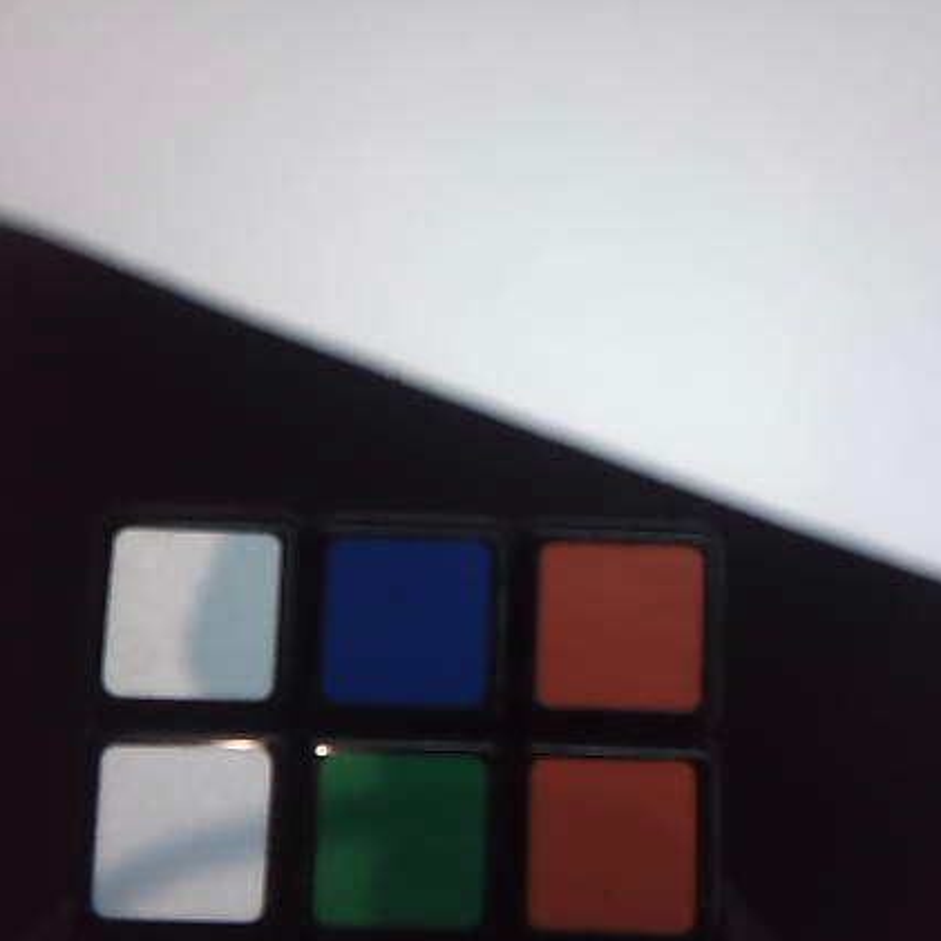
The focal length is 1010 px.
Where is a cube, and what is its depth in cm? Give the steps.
Pixel: (403, 778)
Endpoints: (399, 926), (403, 751)
Span in the image = √((403 - 399)² + (926 - 751)²) = 175 px
Actual span ≈ 1.6 cm
Distance = focal length × actual span / span in the image = 1010 × 1.6 / 175 = 9.2 cm
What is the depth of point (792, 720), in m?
0.250
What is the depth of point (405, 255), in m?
0.308
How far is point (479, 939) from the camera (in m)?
0.093
